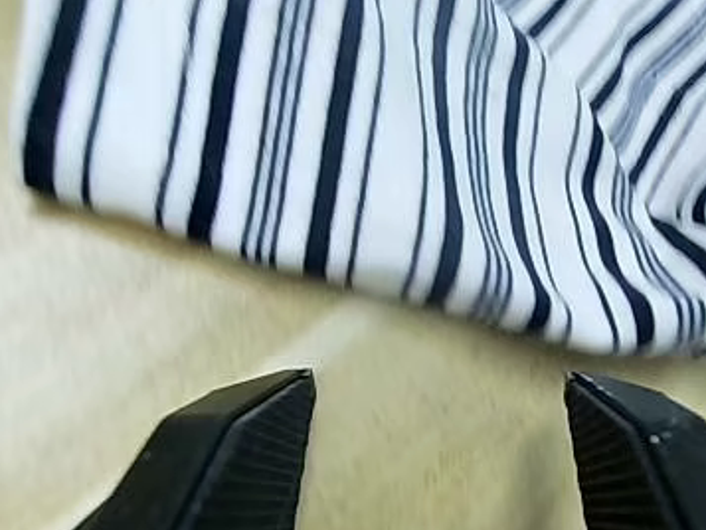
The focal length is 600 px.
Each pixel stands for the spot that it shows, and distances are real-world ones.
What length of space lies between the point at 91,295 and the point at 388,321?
0.047m

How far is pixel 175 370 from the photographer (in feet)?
0.324

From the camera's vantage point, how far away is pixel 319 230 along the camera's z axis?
0.107m

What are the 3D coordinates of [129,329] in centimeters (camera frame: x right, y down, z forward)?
(-3.4, 1.1, 10.0)

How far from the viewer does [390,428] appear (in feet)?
0.339

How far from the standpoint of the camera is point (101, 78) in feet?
0.351

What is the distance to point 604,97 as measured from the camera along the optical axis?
0.140m

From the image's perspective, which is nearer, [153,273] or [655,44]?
[153,273]

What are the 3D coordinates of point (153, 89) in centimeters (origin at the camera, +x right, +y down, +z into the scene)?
(-3.1, -2.7, 10.7)

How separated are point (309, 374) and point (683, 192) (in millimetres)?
98

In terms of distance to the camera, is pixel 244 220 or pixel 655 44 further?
pixel 655 44

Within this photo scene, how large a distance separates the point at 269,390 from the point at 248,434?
0.047 ft

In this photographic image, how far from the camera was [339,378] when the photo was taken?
104 mm

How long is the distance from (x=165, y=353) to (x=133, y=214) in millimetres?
22

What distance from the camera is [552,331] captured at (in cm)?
11.0

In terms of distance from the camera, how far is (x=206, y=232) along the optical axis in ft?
0.343

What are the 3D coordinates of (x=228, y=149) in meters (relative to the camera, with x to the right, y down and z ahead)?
(-0.020, -0.018, 0.107)

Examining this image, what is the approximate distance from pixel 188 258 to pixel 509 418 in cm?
6.3

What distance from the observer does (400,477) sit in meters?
0.101
